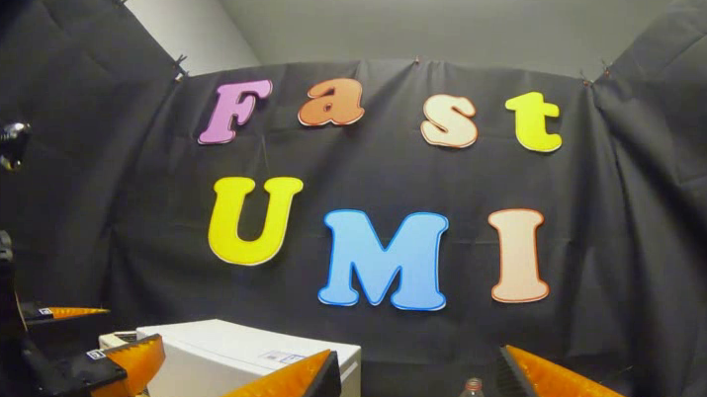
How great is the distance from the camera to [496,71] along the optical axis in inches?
41.34

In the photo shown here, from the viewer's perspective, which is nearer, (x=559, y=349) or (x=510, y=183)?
(x=559, y=349)

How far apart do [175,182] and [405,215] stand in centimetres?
87.6

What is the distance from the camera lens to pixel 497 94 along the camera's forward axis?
99.6cm

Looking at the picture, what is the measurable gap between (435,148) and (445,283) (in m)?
0.463

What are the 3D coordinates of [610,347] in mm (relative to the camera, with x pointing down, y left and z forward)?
(442, -655, 535)

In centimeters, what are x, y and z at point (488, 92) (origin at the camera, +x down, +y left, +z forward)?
(-44.5, -46.5, 100.6)

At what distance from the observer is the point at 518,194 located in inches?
32.32

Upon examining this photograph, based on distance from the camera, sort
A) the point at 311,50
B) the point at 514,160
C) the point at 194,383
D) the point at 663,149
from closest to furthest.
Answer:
the point at 194,383 < the point at 663,149 < the point at 514,160 < the point at 311,50

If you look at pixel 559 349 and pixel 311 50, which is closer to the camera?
pixel 559 349

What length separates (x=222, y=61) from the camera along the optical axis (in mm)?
2268

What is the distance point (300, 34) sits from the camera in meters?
2.396

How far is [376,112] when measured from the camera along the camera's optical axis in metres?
1.044

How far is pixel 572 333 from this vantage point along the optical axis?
1.991 feet

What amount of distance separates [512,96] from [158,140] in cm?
144.0

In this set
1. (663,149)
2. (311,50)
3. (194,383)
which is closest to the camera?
(194,383)

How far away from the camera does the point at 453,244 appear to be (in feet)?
2.647

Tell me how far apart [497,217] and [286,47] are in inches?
103.83

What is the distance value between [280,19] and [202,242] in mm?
2258

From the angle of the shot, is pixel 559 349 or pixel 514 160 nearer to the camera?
pixel 559 349

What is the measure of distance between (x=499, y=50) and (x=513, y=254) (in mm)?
2240

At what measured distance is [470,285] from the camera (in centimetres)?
75.0

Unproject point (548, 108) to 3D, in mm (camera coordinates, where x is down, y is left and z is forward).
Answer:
(-382, -665, 923)
